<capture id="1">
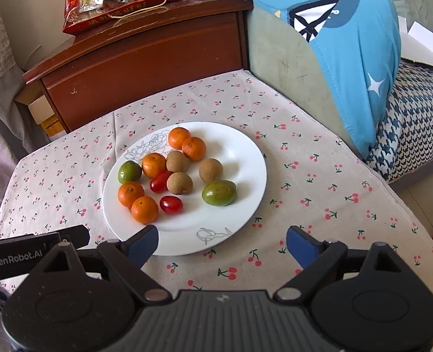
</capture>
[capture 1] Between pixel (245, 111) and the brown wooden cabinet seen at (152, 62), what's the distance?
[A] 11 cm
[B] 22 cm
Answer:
B
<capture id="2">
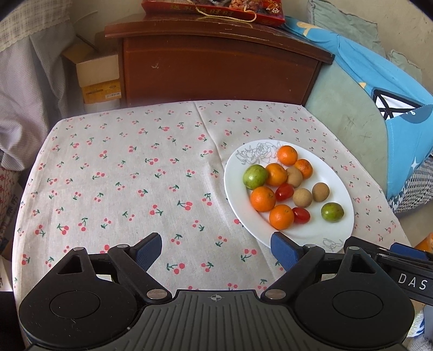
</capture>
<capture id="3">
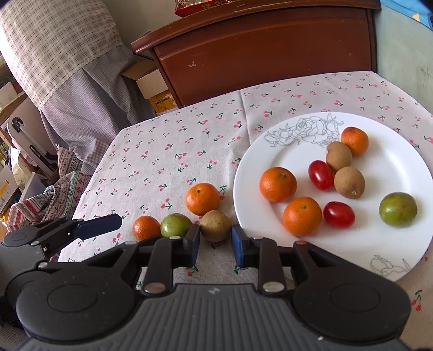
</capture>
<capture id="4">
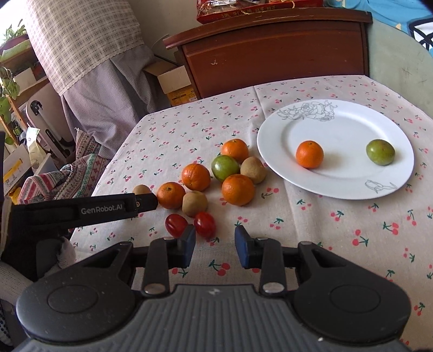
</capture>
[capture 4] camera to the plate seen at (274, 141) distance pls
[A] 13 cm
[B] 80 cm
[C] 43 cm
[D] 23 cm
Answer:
D
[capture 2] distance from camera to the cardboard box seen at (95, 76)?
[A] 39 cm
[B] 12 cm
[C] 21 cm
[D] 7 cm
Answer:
A
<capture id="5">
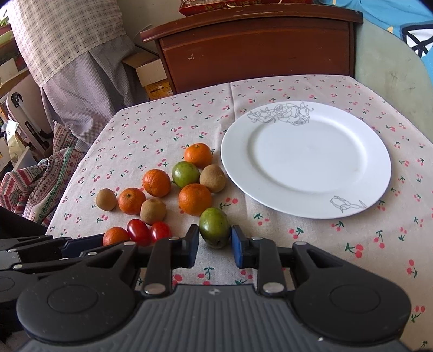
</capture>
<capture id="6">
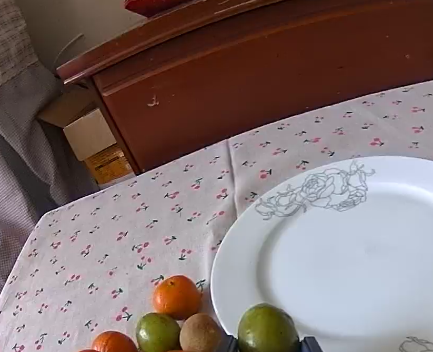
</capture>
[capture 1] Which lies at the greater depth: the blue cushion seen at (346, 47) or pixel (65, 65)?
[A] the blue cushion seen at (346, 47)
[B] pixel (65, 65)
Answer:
B
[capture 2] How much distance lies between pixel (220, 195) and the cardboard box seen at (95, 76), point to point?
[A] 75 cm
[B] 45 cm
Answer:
B
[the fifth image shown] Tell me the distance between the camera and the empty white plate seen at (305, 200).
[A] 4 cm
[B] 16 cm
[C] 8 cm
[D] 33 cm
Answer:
B
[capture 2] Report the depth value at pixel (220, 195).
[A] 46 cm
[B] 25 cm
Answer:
B
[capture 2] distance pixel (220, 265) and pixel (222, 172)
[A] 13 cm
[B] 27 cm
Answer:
A
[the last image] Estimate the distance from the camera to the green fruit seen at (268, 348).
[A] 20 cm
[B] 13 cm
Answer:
B
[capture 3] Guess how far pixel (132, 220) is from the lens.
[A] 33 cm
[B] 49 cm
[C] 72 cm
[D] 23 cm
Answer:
D
